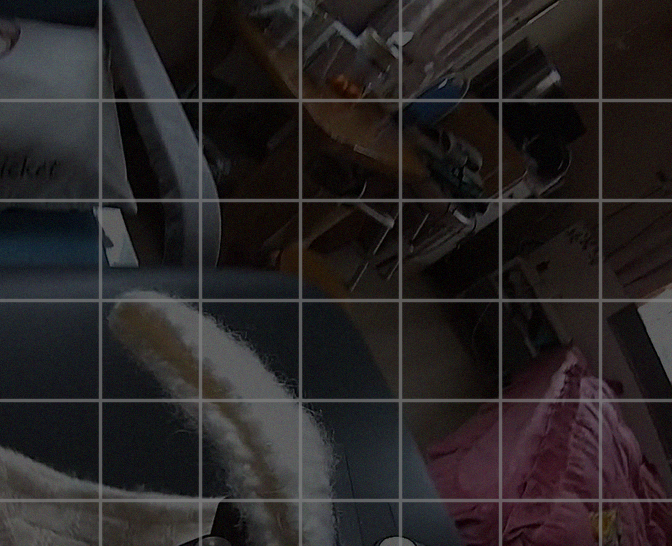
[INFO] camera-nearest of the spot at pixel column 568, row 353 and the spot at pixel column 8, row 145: spot at pixel column 8, row 145
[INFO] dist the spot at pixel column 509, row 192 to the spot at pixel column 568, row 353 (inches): 34.2
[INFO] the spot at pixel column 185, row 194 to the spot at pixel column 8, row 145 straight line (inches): 9.3
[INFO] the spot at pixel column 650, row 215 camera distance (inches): 90.8
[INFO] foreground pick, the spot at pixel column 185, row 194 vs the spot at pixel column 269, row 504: spot at pixel column 269, row 504
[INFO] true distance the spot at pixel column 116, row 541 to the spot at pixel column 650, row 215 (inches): 115.0
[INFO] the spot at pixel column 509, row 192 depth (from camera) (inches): 78.5
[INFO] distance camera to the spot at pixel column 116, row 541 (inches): 8.5
